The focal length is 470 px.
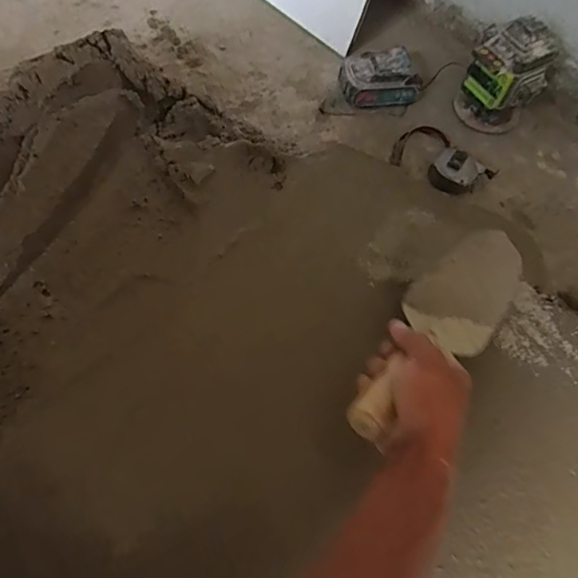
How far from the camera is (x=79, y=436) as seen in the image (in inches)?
18.97

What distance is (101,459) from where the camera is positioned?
19.14 inches

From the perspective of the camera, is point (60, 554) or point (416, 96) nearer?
point (60, 554)

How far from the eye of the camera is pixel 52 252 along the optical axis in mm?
520

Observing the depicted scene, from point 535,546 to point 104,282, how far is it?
19.95 inches

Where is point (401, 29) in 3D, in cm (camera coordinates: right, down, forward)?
(18.7, -43.1, 80.8)

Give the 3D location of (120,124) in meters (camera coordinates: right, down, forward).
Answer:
(-0.205, -0.198, 0.572)

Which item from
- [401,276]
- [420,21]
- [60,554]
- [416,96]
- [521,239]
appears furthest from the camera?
[420,21]

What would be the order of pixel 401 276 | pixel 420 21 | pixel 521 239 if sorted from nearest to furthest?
pixel 401 276 < pixel 521 239 < pixel 420 21

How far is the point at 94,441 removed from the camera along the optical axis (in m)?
0.49

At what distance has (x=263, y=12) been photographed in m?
0.81

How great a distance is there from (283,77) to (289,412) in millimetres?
512

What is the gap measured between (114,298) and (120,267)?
0.04 metres

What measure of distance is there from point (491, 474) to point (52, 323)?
1.569 ft

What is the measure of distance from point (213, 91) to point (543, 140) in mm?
499

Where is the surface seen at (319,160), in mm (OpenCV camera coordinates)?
(40, -170, 639)

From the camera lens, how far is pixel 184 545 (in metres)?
0.47

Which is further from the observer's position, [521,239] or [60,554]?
[521,239]

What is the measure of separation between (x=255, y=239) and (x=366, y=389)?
9.69 inches

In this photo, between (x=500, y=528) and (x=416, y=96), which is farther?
(x=416, y=96)

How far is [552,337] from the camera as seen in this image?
553mm

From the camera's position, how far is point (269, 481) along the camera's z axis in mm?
499

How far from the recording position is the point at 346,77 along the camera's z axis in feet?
2.32
